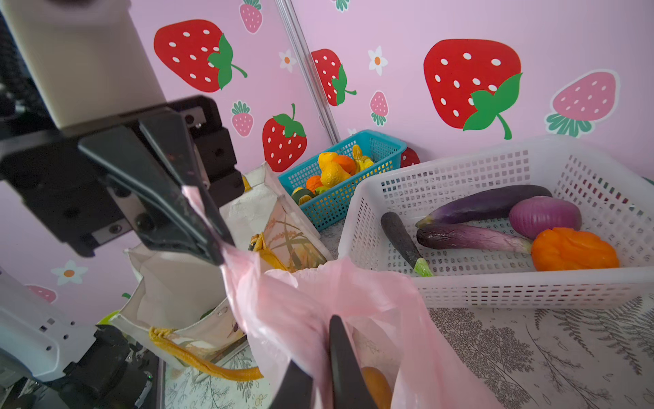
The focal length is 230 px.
**Judging by the picture, is the gripper right of the orange toy vegetable or left of it?**
left

**Do your fingertips sit left of the purple toy onion? (yes/no)**
yes

**Would the gripper's fingertips pass the orange toy vegetable on a forward move of 13in? (yes/no)**
yes

